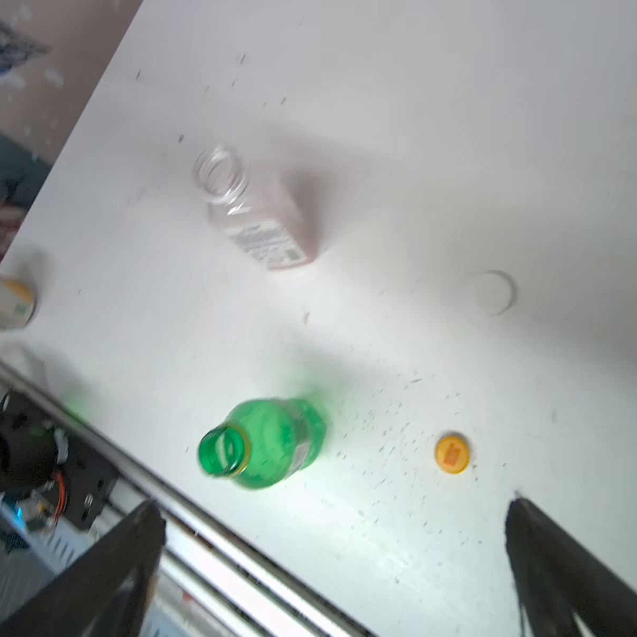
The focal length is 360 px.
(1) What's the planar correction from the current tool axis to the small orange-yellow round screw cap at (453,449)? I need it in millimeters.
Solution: 103mm to the right; 156mm down
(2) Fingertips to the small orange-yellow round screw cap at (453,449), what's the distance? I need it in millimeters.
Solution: 256mm
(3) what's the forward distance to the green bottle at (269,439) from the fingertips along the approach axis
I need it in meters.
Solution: 0.121m
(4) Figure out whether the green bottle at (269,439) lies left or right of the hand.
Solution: left
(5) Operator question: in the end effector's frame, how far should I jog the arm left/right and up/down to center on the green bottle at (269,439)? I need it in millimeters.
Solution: 47mm to the left; 93mm down
